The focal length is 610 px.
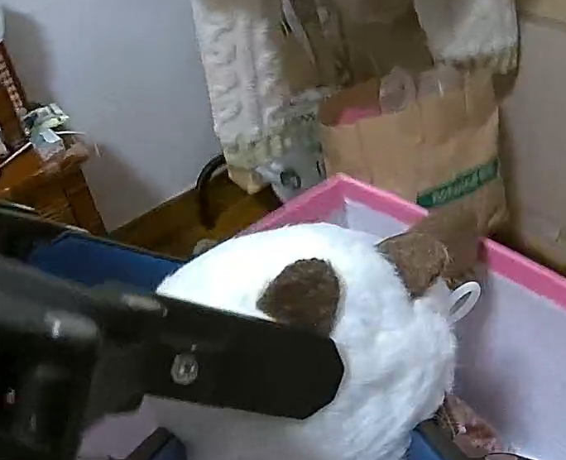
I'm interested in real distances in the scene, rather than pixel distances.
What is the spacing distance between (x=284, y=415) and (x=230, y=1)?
789mm

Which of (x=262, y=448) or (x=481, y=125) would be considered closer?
(x=262, y=448)

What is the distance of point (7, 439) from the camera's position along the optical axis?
0.069 metres

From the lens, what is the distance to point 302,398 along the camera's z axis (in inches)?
4.81

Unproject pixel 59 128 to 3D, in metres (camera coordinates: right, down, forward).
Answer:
(-0.412, -0.194, 1.084)

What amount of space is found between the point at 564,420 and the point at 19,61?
4.242ft

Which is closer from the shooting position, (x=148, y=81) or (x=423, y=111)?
(x=423, y=111)

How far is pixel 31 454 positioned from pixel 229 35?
83.5 cm

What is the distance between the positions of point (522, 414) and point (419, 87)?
846mm

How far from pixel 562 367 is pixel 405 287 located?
4.11 inches

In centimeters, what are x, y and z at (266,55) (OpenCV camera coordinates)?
(-2.4, -25.6, 87.7)

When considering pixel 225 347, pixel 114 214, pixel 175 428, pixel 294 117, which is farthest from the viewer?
pixel 114 214

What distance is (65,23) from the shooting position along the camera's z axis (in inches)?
49.18

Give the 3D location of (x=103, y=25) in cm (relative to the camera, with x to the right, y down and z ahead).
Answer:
(-40.0, -46.7, 130.1)

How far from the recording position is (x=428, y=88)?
1.000m

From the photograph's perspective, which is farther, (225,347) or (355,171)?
(355,171)

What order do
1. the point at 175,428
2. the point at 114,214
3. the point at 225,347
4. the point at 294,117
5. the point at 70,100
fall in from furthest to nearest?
the point at 114,214 > the point at 70,100 > the point at 294,117 > the point at 175,428 > the point at 225,347

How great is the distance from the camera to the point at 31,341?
71mm

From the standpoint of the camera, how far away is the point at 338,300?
0.134m

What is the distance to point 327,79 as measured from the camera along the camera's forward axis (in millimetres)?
1396

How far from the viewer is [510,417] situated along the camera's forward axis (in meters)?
0.247

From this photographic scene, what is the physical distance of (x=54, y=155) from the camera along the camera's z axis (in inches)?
39.13
